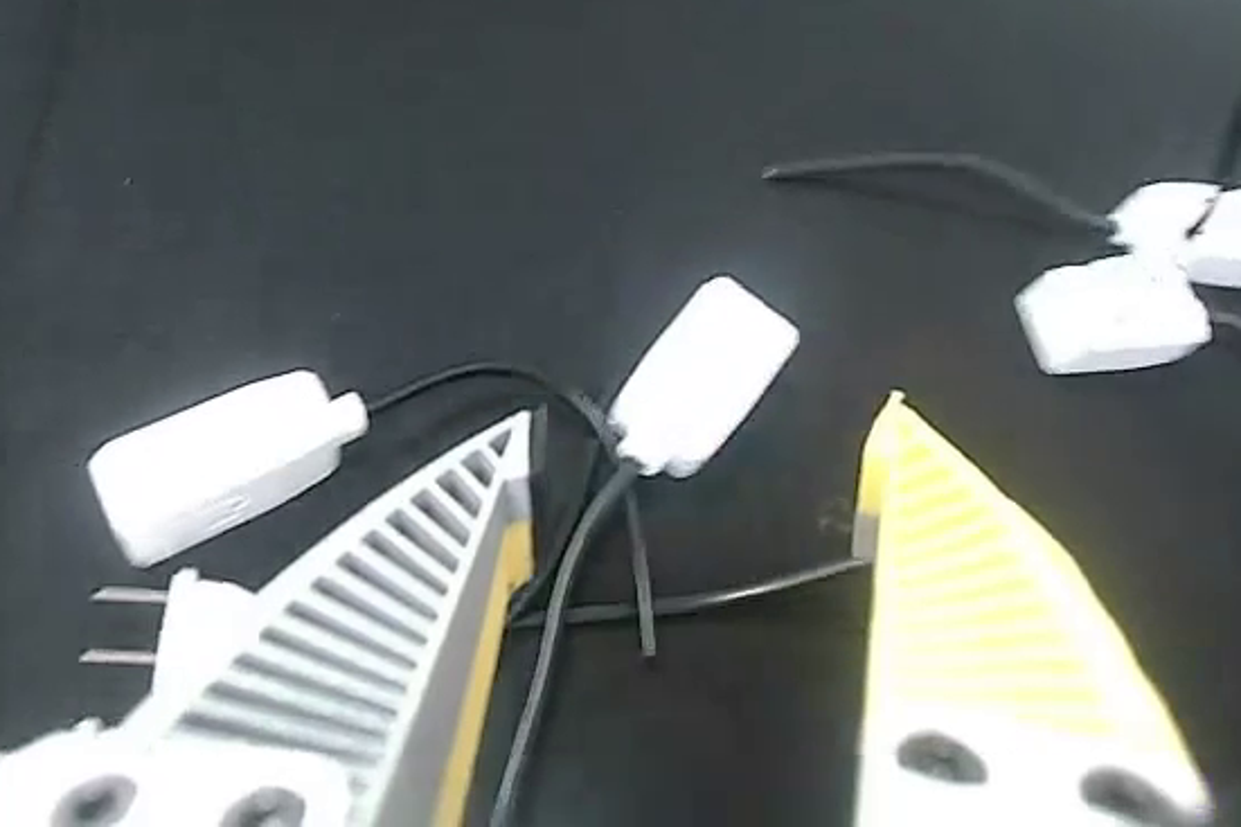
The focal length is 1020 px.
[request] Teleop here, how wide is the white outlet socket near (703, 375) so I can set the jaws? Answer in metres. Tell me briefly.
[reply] For the white outlet socket near (703, 375), the width is 0.032 m.
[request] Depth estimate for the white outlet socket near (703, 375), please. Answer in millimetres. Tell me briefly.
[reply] The white outlet socket near (703, 375) lies at roughly 273 mm from the camera.
